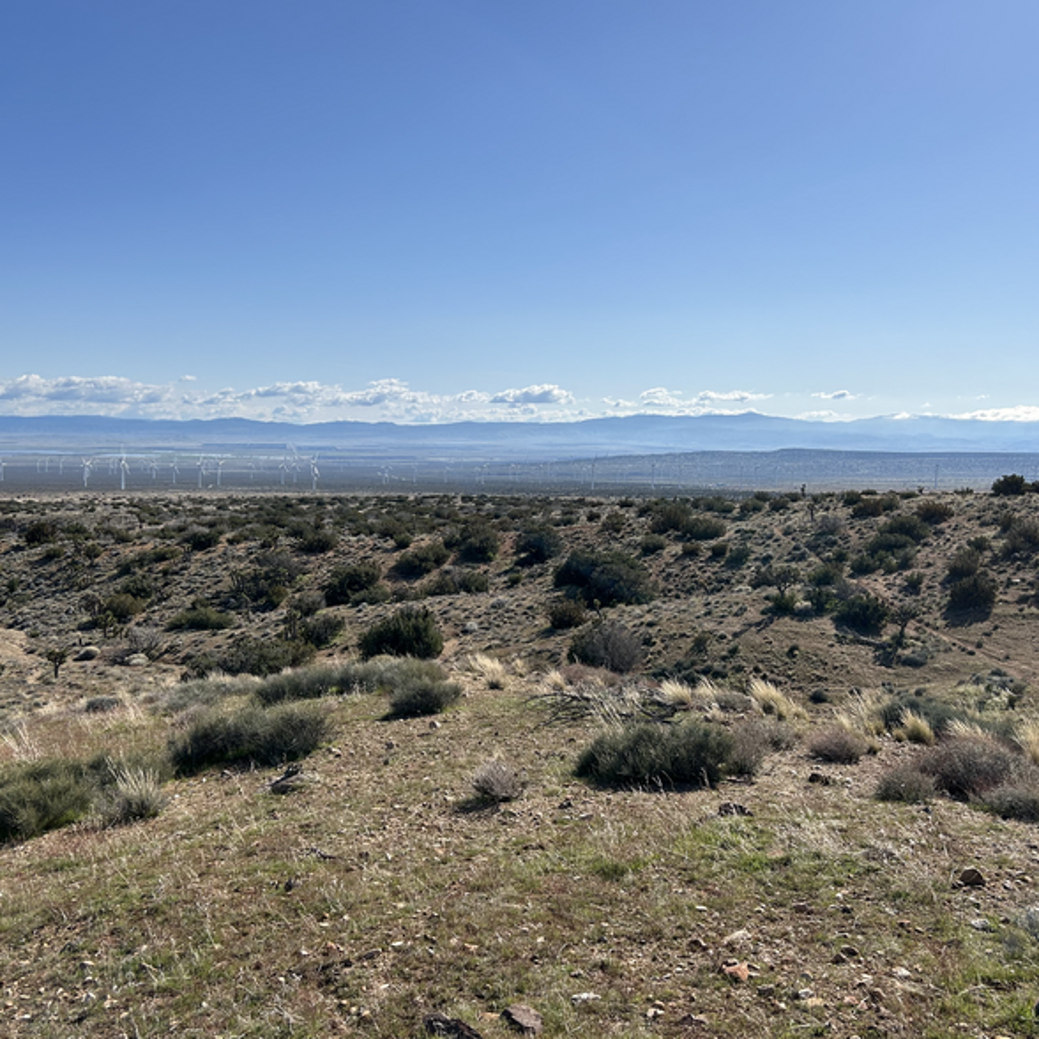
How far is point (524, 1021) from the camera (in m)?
4.430
